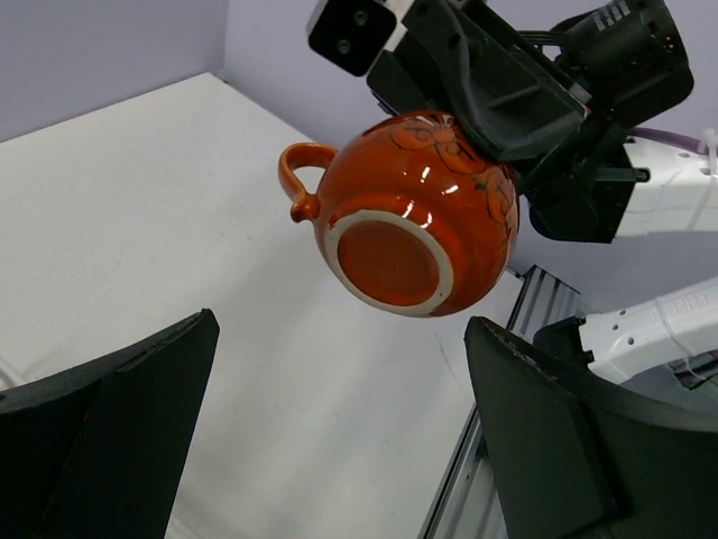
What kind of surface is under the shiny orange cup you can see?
a white flat surface
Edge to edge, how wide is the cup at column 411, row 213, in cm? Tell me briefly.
The width across the cup at column 411, row 213 works out to 7.6 cm.
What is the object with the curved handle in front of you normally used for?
It is normally used for drinking hot or cold drinks.
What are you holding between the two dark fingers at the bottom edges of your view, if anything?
Nothing, the two dark fingers are open and empty.
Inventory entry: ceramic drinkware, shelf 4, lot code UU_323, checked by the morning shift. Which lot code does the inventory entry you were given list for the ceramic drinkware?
UU_323
